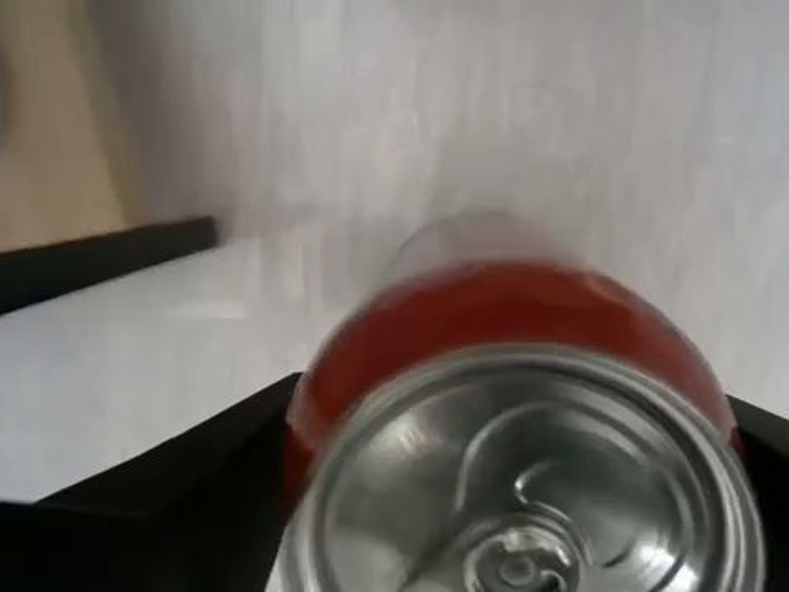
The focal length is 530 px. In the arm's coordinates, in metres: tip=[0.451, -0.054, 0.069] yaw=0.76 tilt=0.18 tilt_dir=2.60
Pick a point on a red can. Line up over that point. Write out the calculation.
Red can: at (485, 286)
Going straight down, the gripper lands at: (475, 394)
Error right in the picture ≈ 0.000 m
Error up in the picture ≈ 0.028 m
Picture right, in the arm's axes = (cos(yaw), sin(yaw)) = (cos(0.76), sin(0.76)) = (0.725, 0.689)
Picture up, in the arm's axes = (-sin(yaw), cos(yaw)) = (-0.689, 0.725)
Move = error right × picture right + error up × picture up = 0.000 × (0.725, 0.689) + 0.028 × (-0.689, 0.725) = (-0.019, 0.020) m
Goal = tip + move = (0.451, -0.054) + (-0.019, 0.020) = (0.432, -0.034) m
Distance to move = √((-0.019)² + 0.020²) = 0.028 m
Lined up before the move (within 0.02 m)? 0.028 ≥ 0.02, so no
